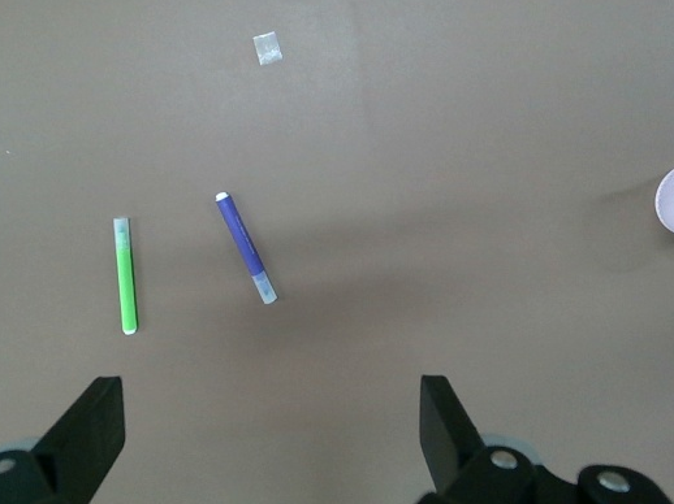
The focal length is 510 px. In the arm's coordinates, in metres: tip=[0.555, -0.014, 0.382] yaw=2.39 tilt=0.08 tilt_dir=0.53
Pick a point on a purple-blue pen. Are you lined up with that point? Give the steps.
Purple-blue pen: at (227, 205)
Going straight down, the gripper lands at: (303, 196)
Offset right in the picture ~ -0.082 m
Offset up in the picture ~ -0.007 m
Picture right, in the arm's axes = (cos(yaw), sin(yaw)) = (cos(2.39), sin(2.39)) = (-0.731, 0.683)
Picture up, in the arm's axes = (-sin(yaw), cos(yaw)) = (-0.683, -0.731)
Move = offset right * picture right + offset up * picture up = -0.082 * (-0.731, 0.683) + (-0.007) * (-0.683, -0.731) = (0.065, -0.051) m
Goal = tip + move = (0.555, -0.014) + (0.065, -0.051) = (0.620, -0.065) m
Length of the move = sqrt(0.065**2 + (-0.051)**2) = 0.083 m
Lined up (within 0.02 m)? 0.083 >= 0.02, so no
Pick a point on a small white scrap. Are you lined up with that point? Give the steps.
Small white scrap: at (267, 46)
Going straight down, the gripper lands at: (303, 196)
Offset right in the picture ~ -0.035 m
Offset up in the picture ~ 0.160 m
Picture right, in the arm's axes = (cos(yaw), sin(yaw)) = (cos(2.39), sin(2.39)) = (-0.731, 0.683)
Picture up, in the arm's axes = (-sin(yaw), cos(yaw)) = (-0.683, -0.731)
Move = offset right * picture right + offset up * picture up = -0.035 * (-0.731, 0.683) + 0.160 * (-0.683, -0.731) = (-0.084, -0.141) m
Goal = tip + move = (0.555, -0.014) + (-0.084, -0.141) = (0.471, -0.155) m
Length of the move = sqrt((-0.084)**2 + (-0.141)**2) = 0.164 m
Lined up (within 0.02 m)? 0.164 >= 0.02, so no
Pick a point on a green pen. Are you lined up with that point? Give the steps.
Green pen: at (120, 224)
Going straight down, the gripper lands at: (303, 196)
Offset right in the picture ~ -0.201 m
Offset up in the picture ~ -0.025 m
Picture right, in the arm's axes = (cos(yaw), sin(yaw)) = (cos(2.39), sin(2.39)) = (-0.731, 0.683)
Picture up, in the arm's axes = (-sin(yaw), cos(yaw)) = (-0.683, -0.731)
Move = offset right * picture right + offset up * picture up = -0.201 * (-0.731, 0.683) + (-0.025) * (-0.683, -0.731) = (0.164, -0.119) m
Goal = tip + move = (0.555, -0.014) + (0.164, -0.119) = (0.719, -0.133) m
Length of the move = sqrt(0.164**2 + (-0.119)**2) = 0.203 m
Lined up (within 0.02 m)? 0.203 >= 0.02, so no
